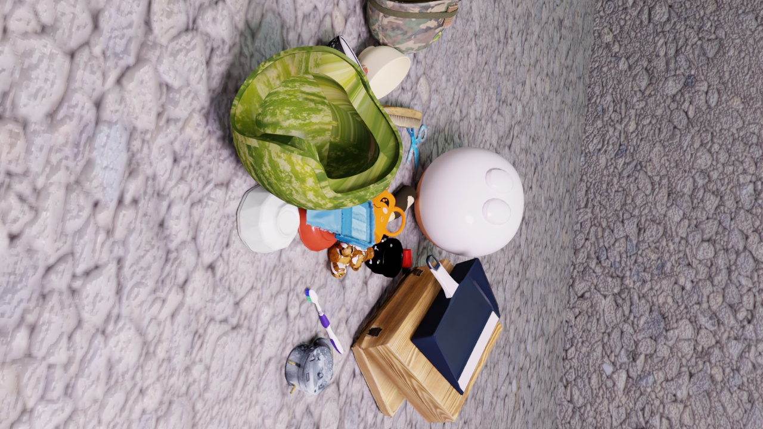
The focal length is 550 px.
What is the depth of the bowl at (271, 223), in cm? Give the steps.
Opposite edges: (258, 185), (259, 253)
Physical span across the line of sight ≈ 11.2 cm
Span in the image = sqrt((259 - 258)^2 + (253 - 185)^2) = 68 px
Distance from the camera = focal length * physical span / span in the image = 550 * 11.2 / 68 = 90.6 cm
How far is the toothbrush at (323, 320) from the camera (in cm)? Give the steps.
Opposite edges: (307, 288), (340, 354)
Physical span across the line of sight ≈ 14.4 cm
Span in the image = sqrt((340 - 307)^2 + (354 - 288)^2) = 74 px
Distance from the camera = focal length * physical span / span in the image = 550 * 14.4 / 74 = 107.0 cm
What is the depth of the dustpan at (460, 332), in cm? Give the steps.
Opposite edges: (477, 258), (453, 386)
Physical span across the line of sight ≈ 27.5 cm
Span in the image = sqrt((477 - 453)^2 + (386 - 258)^2) = 130 px
Distance from the camera = focal length * physical span / span in the image = 550 * 27.5 / 130 = 116.3 cm
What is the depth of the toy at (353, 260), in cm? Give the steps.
Opposite edges: (327, 255), (374, 255)
Physical span across the line of sight ≈ 9.4 cm
Span in the image = 374 - 327 = 47 px
Distance from the camera = focal length * physical span / span in the image = 550 * 9.4 / 47 = 110.0 cm
